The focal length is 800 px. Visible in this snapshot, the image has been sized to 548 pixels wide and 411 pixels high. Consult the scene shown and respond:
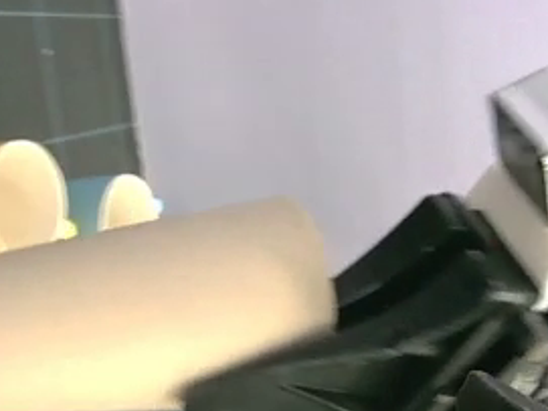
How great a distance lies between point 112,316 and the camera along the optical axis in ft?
0.92

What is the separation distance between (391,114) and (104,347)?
58.3cm

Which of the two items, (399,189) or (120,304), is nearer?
(120,304)

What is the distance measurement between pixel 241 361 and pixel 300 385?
2.4 cm

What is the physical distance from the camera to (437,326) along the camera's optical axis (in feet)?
0.92

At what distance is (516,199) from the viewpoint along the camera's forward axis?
296 mm

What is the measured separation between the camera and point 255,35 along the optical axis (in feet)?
2.77

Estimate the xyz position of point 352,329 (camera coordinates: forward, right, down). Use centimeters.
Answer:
(29.5, 2.9, 4.6)

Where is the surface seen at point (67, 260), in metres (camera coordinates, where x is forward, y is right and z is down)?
(0.288, -0.076, 0.020)

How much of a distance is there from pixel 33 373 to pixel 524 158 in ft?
0.61

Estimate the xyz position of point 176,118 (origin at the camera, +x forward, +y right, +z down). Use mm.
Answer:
(894, -109, -95)

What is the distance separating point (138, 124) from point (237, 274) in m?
0.59

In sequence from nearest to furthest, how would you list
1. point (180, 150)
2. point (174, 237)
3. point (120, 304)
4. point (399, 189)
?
point (120, 304), point (174, 237), point (399, 189), point (180, 150)

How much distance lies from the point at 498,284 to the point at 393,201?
55.5 centimetres

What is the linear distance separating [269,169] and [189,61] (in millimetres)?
145

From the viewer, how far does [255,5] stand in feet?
2.74

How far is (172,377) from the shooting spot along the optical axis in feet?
0.94

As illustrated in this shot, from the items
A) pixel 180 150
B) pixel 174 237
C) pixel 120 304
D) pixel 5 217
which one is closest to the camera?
pixel 120 304

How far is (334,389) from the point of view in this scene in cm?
30.0

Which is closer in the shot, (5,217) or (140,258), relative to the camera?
(140,258)

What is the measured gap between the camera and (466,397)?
0.14 metres

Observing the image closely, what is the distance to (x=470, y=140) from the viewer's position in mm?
795
